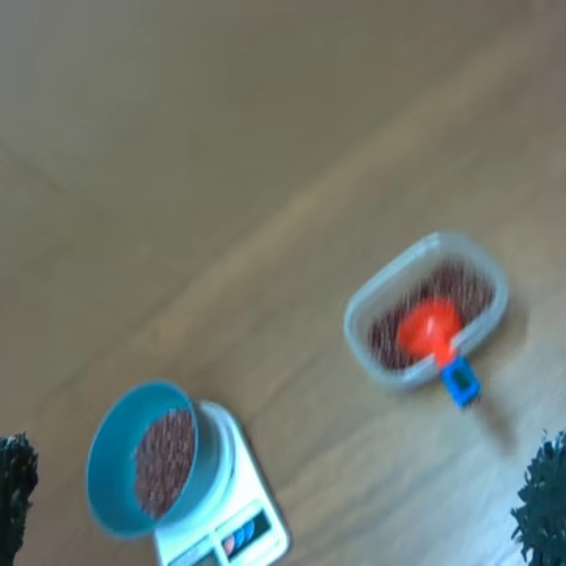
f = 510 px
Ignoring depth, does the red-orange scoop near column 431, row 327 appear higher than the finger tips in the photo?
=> yes
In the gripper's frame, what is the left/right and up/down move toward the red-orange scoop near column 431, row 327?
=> right by 5.6 in and down by 7.1 in
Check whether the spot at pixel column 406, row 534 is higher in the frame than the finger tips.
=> no
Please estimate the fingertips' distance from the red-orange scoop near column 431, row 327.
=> 17.2 in
